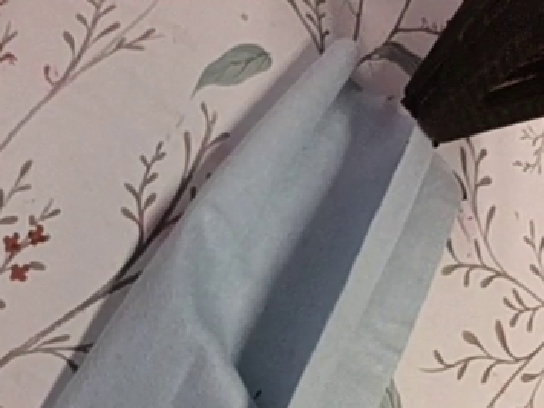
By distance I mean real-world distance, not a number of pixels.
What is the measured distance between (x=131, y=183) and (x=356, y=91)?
0.073m

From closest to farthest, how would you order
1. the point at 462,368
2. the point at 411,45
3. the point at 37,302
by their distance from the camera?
the point at 37,302
the point at 462,368
the point at 411,45

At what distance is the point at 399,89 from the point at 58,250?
0.114 meters

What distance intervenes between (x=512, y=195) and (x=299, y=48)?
91 millimetres

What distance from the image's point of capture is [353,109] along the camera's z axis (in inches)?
5.81

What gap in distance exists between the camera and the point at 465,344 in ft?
0.466

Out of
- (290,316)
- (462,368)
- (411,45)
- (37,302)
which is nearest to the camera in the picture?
(37,302)

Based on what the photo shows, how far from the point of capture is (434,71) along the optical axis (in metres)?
0.125

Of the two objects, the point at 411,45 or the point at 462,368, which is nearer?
the point at 462,368

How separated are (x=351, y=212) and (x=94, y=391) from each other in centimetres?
7.7

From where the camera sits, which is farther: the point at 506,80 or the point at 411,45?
the point at 411,45

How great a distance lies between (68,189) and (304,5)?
9.3 centimetres

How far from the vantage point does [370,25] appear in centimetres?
16.6

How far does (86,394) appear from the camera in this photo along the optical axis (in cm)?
9.2

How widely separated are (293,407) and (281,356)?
0.46 inches

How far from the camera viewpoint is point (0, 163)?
3.95 inches

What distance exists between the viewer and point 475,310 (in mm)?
148

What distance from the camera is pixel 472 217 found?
15.9 cm

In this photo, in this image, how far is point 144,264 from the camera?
10.8cm

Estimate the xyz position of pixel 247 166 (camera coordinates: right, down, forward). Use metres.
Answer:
(-0.006, -0.009, 0.121)

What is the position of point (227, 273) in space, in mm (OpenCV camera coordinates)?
(-10, 15, 113)

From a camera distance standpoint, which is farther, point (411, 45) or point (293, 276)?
point (411, 45)

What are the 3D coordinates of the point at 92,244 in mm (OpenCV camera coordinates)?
(-37, 8, 104)
